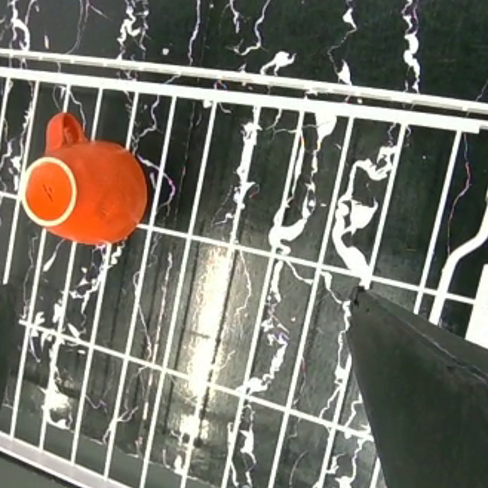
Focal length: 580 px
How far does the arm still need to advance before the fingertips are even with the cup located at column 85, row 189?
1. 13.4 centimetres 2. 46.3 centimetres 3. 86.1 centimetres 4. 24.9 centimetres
1
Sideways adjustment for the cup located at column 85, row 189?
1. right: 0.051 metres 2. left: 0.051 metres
2
